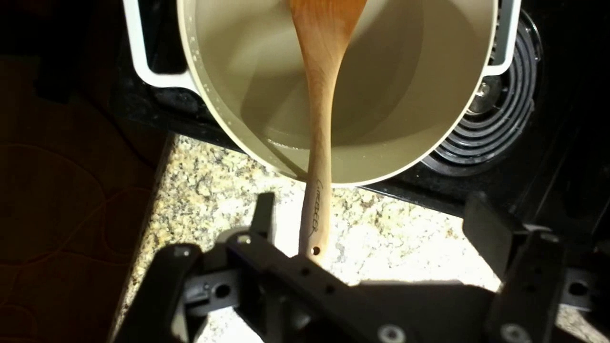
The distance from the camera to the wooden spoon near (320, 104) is 0.238m.
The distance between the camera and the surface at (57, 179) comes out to 1.097m.
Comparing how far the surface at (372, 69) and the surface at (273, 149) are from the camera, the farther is the surface at (372, 69).
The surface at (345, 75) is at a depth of 0.374m.
